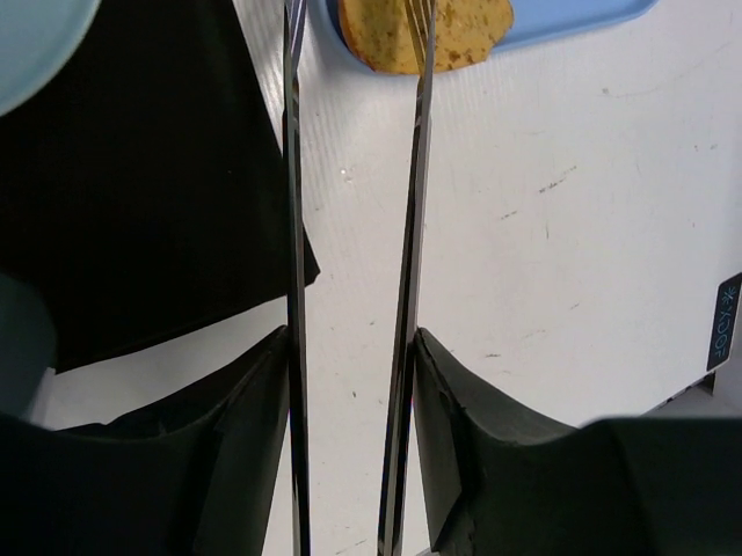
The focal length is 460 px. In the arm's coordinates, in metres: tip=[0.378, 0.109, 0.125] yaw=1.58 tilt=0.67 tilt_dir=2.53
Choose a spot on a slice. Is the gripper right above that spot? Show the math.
Slice: pixel (452, 30)
Going straight down, the gripper lands at: (284, 260)
Gap right in the image ≈ 0.085 m
Gap up in the image ≈ 0.106 m
Image right, in the arm's axes = (cos(yaw), sin(yaw)) = (cos(1.58), sin(1.58)) = (-0.009, 1.000)
Image up, in the arm's axes = (-sin(yaw), cos(yaw)) = (-1.000, -0.009)
Move = gap right × image right + gap up × image up = 0.085 × (-0.009, 1.000) + 0.106 × (-1.000, -0.009) = (-0.107, 0.084) m
Target = tip + move = (0.378, 0.109) + (-0.107, 0.084) = (0.271, 0.193) m
Distance to move = √((-0.107)² + 0.084²) = 0.136 m
Lined up (within 0.02 m)? 0.136 ≥ 0.02, so no
